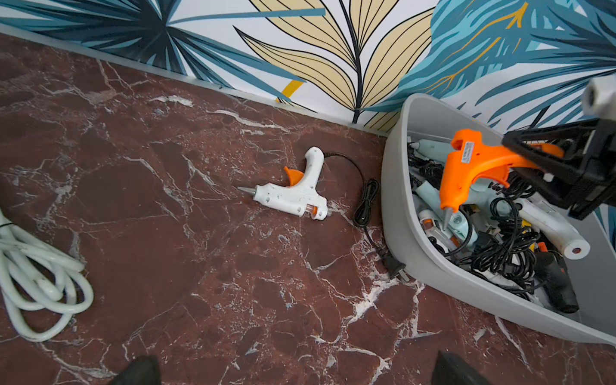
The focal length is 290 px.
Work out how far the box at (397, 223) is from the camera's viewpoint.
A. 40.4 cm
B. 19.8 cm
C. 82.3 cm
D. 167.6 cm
A
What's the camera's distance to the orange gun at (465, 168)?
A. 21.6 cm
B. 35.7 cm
B
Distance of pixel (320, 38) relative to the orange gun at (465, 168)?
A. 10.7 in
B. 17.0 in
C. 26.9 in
A
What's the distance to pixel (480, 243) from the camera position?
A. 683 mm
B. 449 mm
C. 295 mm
B
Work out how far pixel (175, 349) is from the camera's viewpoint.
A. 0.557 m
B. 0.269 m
B
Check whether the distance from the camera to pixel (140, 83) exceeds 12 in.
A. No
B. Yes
B
